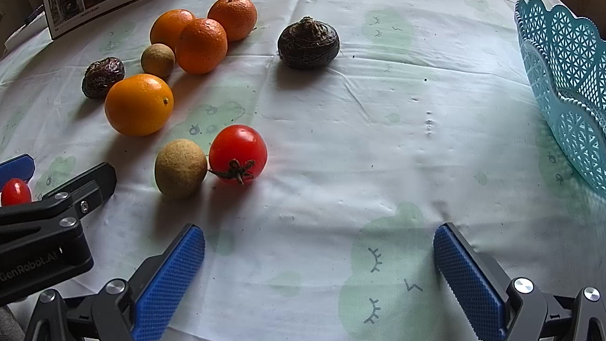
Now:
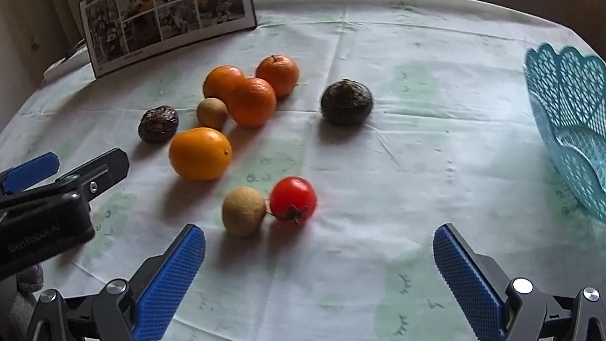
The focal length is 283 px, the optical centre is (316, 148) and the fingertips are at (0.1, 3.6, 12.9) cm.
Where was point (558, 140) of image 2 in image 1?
[561, 96]
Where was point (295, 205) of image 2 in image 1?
[238, 159]
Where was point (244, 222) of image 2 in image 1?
[178, 182]
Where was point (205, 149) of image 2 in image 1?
[142, 98]
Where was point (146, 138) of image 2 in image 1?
[89, 94]
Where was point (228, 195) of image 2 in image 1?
[162, 150]
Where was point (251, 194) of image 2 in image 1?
[186, 147]
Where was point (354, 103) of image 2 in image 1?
[317, 43]
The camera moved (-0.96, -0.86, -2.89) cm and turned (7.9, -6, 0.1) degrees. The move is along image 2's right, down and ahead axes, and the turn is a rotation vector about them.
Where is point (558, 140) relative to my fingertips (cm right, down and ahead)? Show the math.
Same point in image 1: (561, 96)
Lens distortion: significant, but it mostly cancels in the depth
With the camera's turn undone = (561, 96) rotated by (-7.9, 6, -0.1) degrees = (613, 132)
Disparity in x = 613 − 558 = 55 px
Pixels from centre = 613 − 316 = 297 px
Depth = (focal length × move right − pixels from centre × move ahead) ÷ disparity = (283 × (-0.96) − 297 × (-2.89)) ÷ 55 = (-271.68 − (-858.33)) ÷ 55 = 586.65 ÷ 55 = 10.7 cm
Right of the camera ≈ 12.7 cm
Down from the camera ≈ -0.4 cm
From the fingertips = (right, down, depth) − fingertips = (12.7, -0.4, 10.7) − (0.1, 3.6, 12.9) = (12.6, -4.0, -2.2) cm
Would closing now pinch that exact spot? no
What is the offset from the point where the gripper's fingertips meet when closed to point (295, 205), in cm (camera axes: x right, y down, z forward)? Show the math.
Same point in image 1: (238, 159)
Lens distortion: small
With the camera's turn undone = (238, 159) rotated by (-7.9, 6, -0.1) degrees = (268, 198)
Disparity in x = 268 − 295 = -27 px
Pixels from centre = 268 − 316 = -48 px
Depth = (focal length × move right − pixels from centre × move ahead) ÷ disparity = (283 × (-0.96) − (-48) × (-2.89)) ÷ (-27) = (-271.68 − 138.72) ÷ (-27) = -410.4 ÷ (-27) = 15.2 cm
Right of the camera = (x − centre x) × depth ÷ focal length = (295 − 316) × 15.2 ÷ 283 = -1.1 cm
Down from the camera = (y − centre y) × depth ÷ focal length = (205 − 148) × 15.2 ÷ 283 = 3.1 cm
From the fingertips = (right, down, depth) − fingertips = (-1.1, 3.1, 15.2) − (0.1, 3.6, 12.9) = (-1.2, -0.5, 2.3) cm
Would closing now pinch that exact spot? no
